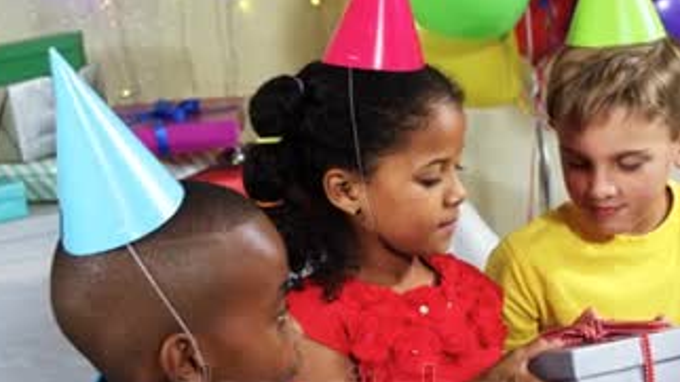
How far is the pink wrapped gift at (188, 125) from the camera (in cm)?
255.3
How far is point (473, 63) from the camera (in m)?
2.613
